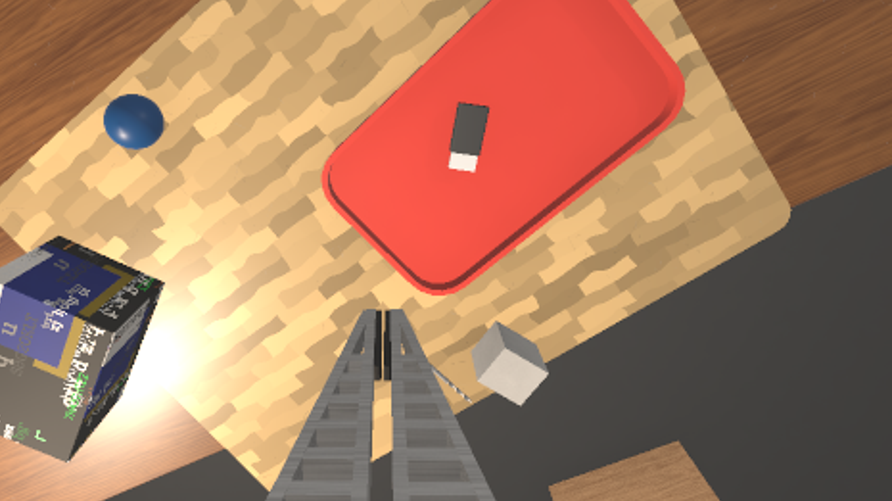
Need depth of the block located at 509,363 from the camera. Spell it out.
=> Sixteen inches
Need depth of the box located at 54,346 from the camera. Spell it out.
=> Fifteen inches
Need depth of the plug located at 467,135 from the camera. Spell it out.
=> Fifteen inches
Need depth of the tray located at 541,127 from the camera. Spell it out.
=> Fifteen inches
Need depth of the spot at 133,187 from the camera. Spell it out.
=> Seventeen inches
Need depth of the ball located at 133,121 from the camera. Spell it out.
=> Fourteen inches
